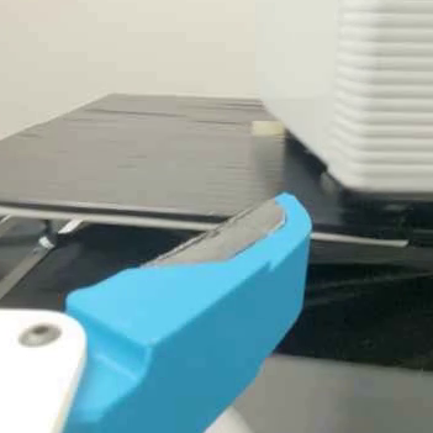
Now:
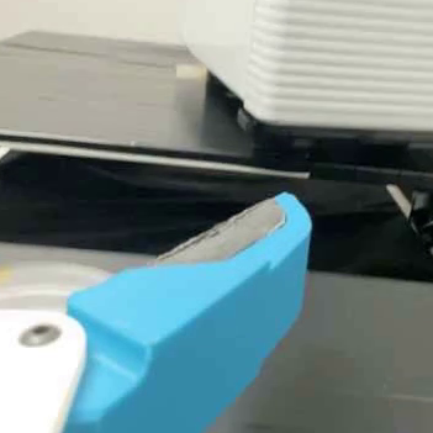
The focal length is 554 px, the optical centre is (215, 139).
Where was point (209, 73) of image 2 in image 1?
[286, 130]
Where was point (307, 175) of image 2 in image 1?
[405, 243]
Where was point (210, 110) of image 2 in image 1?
[289, 171]
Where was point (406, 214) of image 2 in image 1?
out of view
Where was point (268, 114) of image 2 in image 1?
[356, 180]
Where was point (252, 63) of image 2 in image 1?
[335, 125]
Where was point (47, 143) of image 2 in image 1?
[124, 215]
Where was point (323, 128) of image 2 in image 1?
[420, 193]
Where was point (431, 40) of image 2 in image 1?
out of view
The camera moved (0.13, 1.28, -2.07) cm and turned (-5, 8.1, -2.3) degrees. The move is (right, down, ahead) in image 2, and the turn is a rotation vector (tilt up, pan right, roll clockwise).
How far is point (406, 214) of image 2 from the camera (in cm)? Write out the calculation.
In image 1: out of view, so can't triangulate
Estimated depth ≈ 71.5 cm
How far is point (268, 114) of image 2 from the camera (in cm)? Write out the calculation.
In image 1: (356, 180)
Lens distortion: small
With the camera's turn undone = (356, 180) rotated by (5, -8.1, 2.3) degrees = (274, 135)
Shift in y = 135 - 114 = 21 px
Pixels from centre = 135 - 139 = -4 px
Depth = (focal length · move down - pixels from centre · move ahead) / shift = (554 · 1.28 - (-4) · (-2.07)) / 21 = (709.12 - 8.28) / 21 = 700.84 / 21 = 33.4 cm
